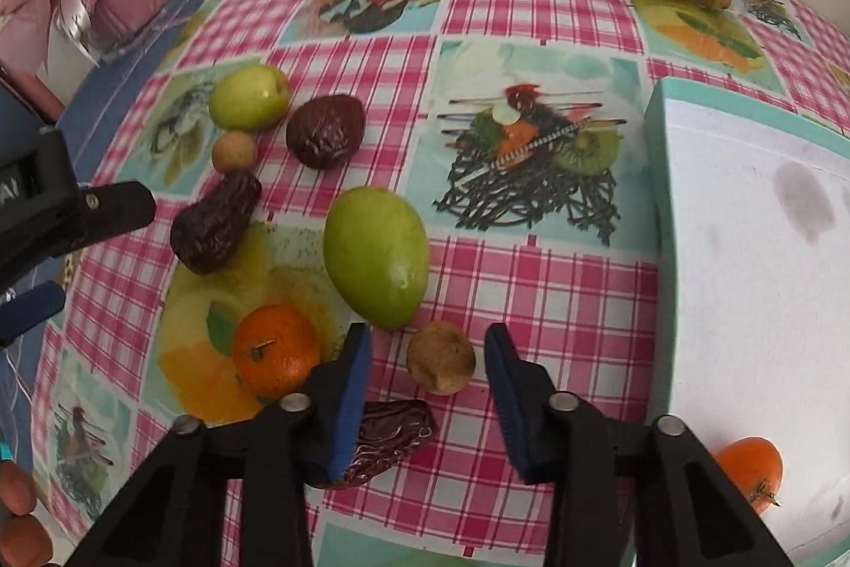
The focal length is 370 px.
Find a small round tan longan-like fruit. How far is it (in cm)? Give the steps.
Location: (440, 357)
Opposite edges: (420, 327), (461, 390)
Apparent size = √((461 - 420)² + (390 - 327)²) = 75 px
Physical size ≈ 2.6 cm
Depth = focal length · physical size / apparent size = 370 · 2.6 / 75 = 12.8 cm
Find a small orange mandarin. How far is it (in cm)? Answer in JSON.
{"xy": [274, 348], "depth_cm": 12.1}
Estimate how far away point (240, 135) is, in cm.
17.6
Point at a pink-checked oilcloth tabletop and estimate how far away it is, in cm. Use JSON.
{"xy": [546, 260], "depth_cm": 14.4}
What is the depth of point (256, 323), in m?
0.125
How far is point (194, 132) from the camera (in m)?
0.215
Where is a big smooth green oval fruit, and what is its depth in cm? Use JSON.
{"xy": [374, 255], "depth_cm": 12.3}
